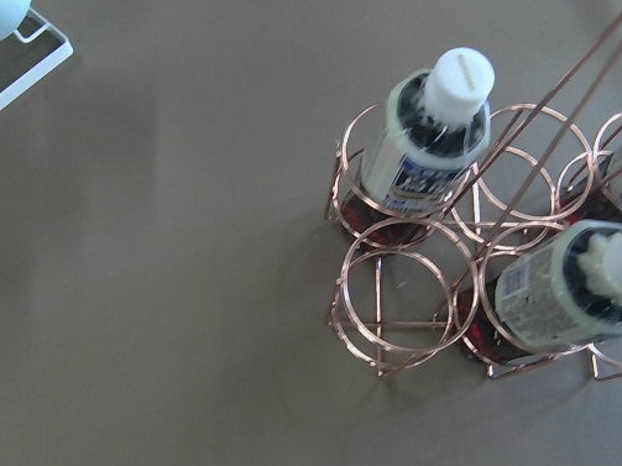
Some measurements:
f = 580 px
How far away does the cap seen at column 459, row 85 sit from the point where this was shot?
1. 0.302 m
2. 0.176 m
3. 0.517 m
1

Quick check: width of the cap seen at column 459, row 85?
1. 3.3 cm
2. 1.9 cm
1

